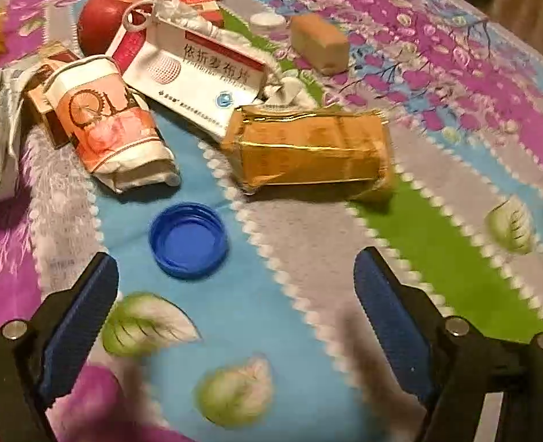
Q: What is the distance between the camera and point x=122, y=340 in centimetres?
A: Around 14.9 centimeters.
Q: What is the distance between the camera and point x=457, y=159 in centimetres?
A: Around 22.8 centimeters.
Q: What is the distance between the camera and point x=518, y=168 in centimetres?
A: Around 22.9 centimeters.
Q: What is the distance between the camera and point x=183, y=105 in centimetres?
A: Around 21.9 centimeters.
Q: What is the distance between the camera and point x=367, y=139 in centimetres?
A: Around 18.7 centimeters.
